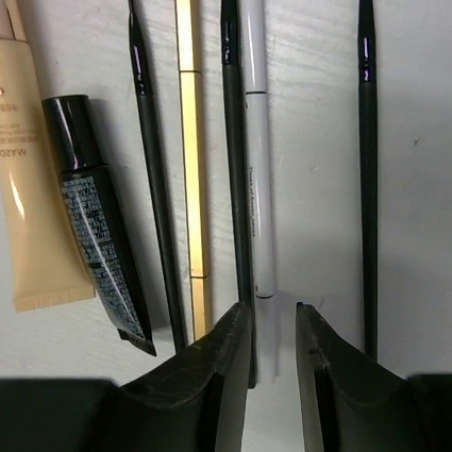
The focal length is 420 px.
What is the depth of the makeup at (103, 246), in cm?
15.6
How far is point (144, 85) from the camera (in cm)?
14.3
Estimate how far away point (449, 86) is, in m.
0.135
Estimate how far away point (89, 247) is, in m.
0.149
